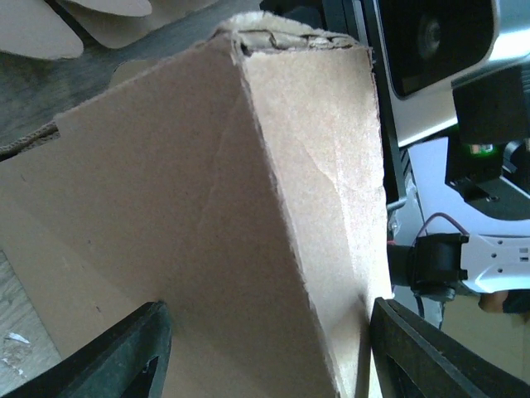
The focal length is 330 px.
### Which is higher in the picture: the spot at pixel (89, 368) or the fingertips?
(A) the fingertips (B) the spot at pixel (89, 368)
A

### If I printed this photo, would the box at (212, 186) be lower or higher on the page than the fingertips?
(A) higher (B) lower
A

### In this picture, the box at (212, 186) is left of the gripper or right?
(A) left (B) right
A

